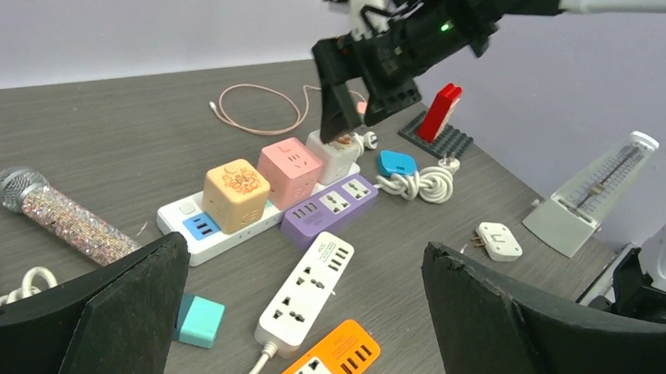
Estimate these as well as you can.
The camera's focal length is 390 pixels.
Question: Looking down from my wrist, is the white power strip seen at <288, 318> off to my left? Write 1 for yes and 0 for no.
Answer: 1

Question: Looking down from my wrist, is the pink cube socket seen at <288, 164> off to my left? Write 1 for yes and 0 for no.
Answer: 1

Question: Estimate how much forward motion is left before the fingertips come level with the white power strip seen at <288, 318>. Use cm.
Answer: 8.4 centimetres.

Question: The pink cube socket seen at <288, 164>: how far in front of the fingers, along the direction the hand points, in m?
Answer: 0.259 metres.

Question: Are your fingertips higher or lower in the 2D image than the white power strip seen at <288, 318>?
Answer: Higher.

